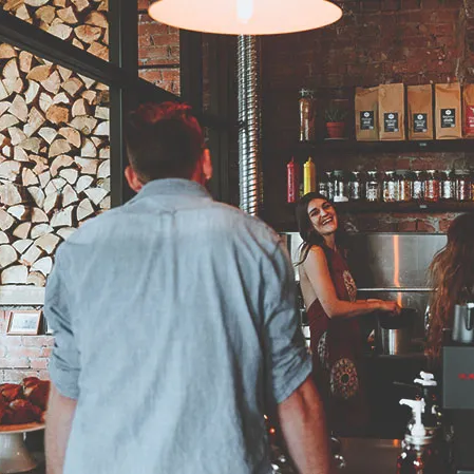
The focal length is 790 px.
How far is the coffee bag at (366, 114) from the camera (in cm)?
551.6
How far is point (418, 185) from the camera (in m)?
5.469
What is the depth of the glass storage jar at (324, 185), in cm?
562.5
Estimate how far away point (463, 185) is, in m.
5.418
